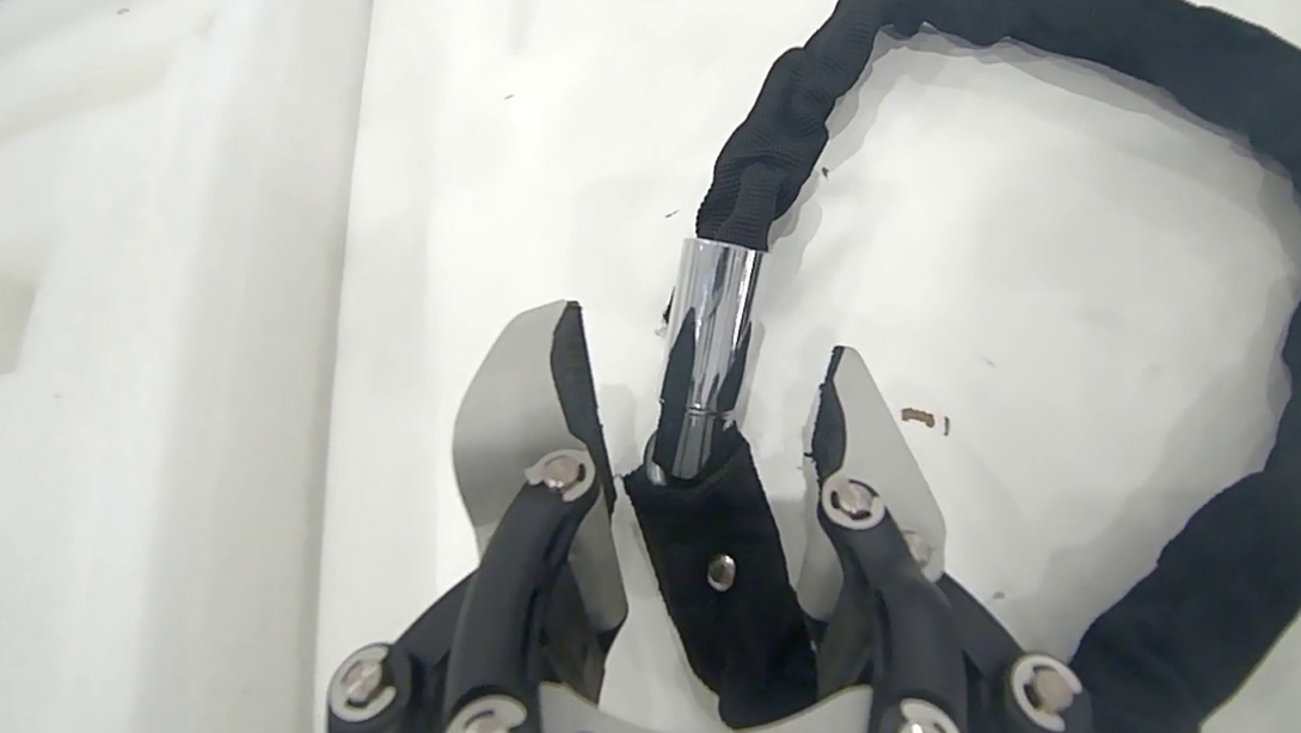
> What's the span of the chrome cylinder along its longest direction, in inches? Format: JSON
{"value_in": 2.0}
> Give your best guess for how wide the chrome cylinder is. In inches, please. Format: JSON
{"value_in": 0.6}
